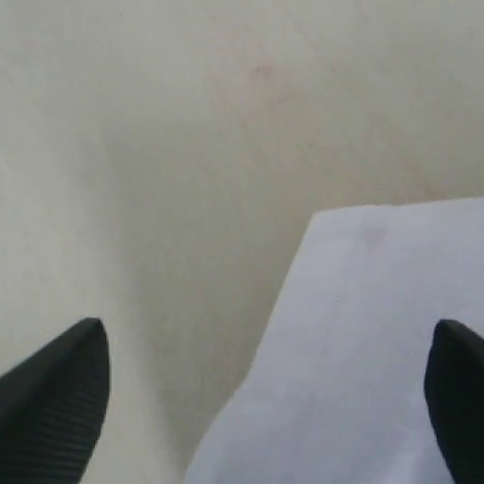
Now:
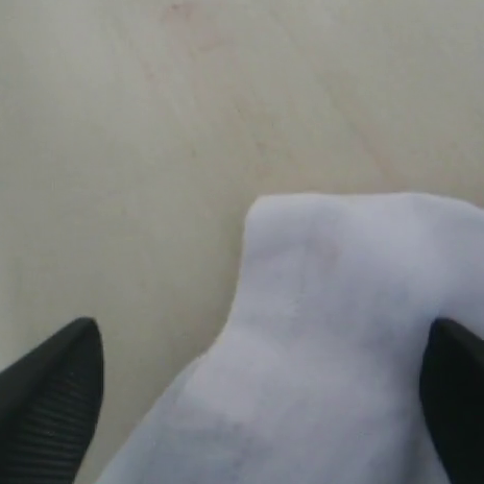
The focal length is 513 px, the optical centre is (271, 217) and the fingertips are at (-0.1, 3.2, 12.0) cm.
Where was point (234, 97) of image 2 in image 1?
[305, 136]
